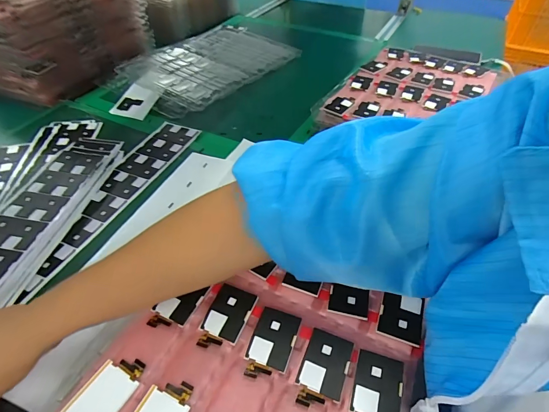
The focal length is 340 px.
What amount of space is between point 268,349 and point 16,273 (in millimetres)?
304

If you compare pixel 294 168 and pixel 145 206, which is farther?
pixel 145 206

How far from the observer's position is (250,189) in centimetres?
23.2

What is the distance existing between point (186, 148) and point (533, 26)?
129.9 cm

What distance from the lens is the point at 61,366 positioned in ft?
1.045

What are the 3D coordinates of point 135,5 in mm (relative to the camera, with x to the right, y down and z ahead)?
(-317, -456, 766)

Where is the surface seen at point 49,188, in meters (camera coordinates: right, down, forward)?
(-0.313, -0.025, 0.468)

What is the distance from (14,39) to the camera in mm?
577

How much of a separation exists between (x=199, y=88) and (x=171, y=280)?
0.487 m

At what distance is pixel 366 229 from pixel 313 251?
0.040 m

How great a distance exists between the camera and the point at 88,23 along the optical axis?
68.3cm

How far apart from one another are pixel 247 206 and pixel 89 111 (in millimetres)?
552

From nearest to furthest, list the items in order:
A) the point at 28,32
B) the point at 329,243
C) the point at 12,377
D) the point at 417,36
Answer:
the point at 329,243 → the point at 12,377 → the point at 28,32 → the point at 417,36

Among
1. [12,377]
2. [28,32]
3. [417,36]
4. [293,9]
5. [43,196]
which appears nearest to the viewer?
[12,377]

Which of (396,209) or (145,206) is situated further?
(145,206)

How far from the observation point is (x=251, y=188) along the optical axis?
23.2 cm

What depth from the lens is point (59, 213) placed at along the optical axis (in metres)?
0.446

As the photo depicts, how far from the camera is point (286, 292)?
0.314 metres

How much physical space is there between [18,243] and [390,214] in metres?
0.424

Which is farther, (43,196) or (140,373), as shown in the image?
(43,196)

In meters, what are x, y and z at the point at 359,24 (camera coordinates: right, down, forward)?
(0.290, -0.623, 1.155)

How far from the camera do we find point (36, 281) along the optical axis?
38.9 centimetres

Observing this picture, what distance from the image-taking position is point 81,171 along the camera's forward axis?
49.9 centimetres
